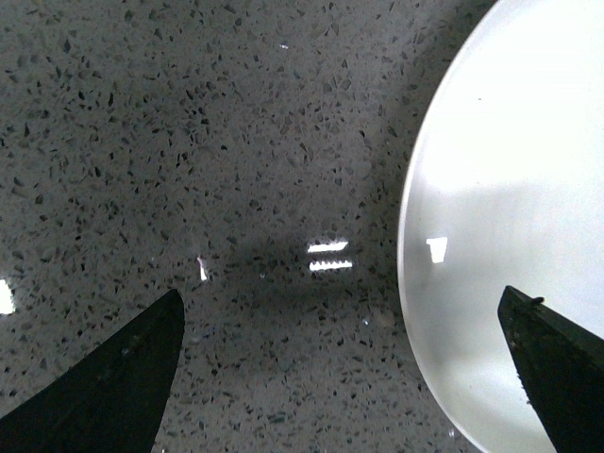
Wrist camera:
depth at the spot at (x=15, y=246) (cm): 11
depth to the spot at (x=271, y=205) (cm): 11
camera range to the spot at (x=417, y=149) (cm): 10
